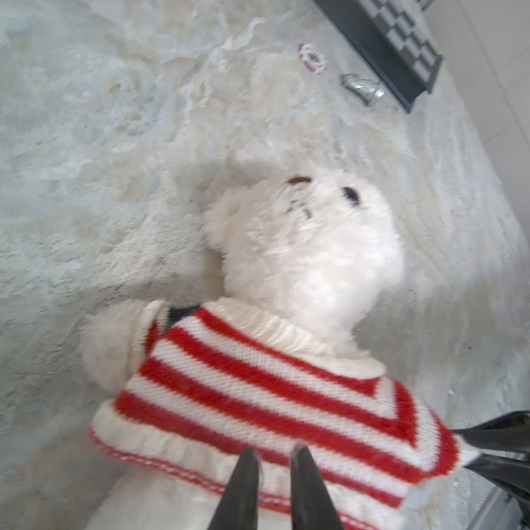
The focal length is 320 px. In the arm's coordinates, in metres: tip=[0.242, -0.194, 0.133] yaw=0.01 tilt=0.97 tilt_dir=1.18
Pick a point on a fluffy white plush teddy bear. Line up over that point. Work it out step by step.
Fluffy white plush teddy bear: at (250, 371)
Spot straight below the gripper: (212, 452)
Gap right in the picture ≈ 0.016 m
Gap up in the picture ≈ 0.032 m
Picture right, in the arm's axes = (cos(yaw), sin(yaw)) = (cos(0.01), sin(0.01)) = (1.000, 0.010)
Picture up, in the arm's axes = (-sin(yaw), cos(yaw)) = (-0.010, 1.000)
Move = gap right × picture right + gap up × picture up = 0.016 × (1.000, 0.010) + 0.032 × (-0.010, 1.000) = (0.016, 0.032) m
Target = tip + move = (0.242, -0.194) + (0.016, 0.032) = (0.258, -0.162) m
Distance to move = √(0.016² + 0.032²) = 0.036 m
Already lined up (within 0.02 m)? 0.036 ≥ 0.02, so no
